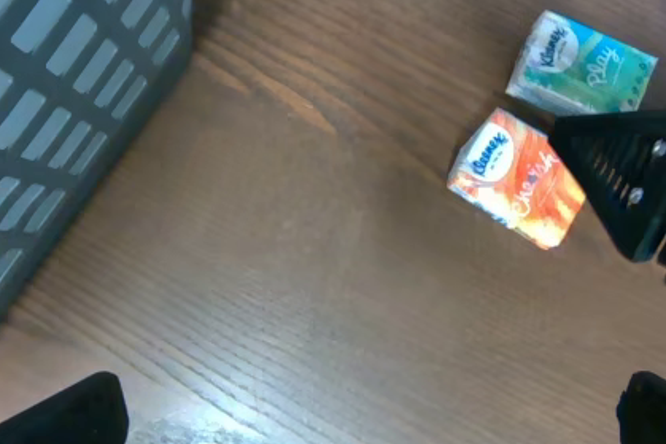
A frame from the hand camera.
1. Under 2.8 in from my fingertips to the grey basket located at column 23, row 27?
No
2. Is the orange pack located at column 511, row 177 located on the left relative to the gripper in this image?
No
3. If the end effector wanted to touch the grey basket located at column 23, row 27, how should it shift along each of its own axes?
Left 4.7 in / up 2.1 in / forward 4.6 in
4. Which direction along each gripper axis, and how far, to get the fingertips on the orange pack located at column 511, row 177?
Right 3.3 in / down 1.5 in / forward 8.2 in
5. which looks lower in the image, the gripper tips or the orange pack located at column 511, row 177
The gripper tips
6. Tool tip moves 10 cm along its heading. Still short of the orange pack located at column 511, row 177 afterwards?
Yes
